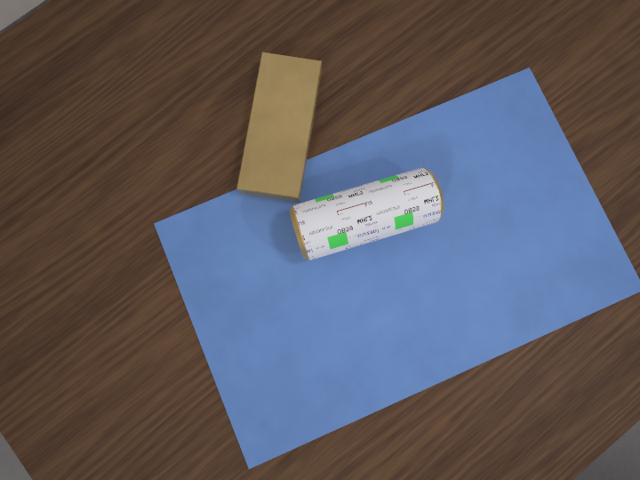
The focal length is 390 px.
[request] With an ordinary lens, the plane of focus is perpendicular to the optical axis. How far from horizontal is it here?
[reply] About 6°.
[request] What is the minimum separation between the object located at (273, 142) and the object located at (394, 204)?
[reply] About 0.7 centimetres.
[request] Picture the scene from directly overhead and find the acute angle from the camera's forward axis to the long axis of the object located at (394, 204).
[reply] About 71°.
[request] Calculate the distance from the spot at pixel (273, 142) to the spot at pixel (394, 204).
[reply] About 13.2 centimetres.
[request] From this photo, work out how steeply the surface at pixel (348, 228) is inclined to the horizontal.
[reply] About 26°.
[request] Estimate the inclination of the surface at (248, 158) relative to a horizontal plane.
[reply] About 0°.
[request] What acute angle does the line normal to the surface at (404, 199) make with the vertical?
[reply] About 3°.
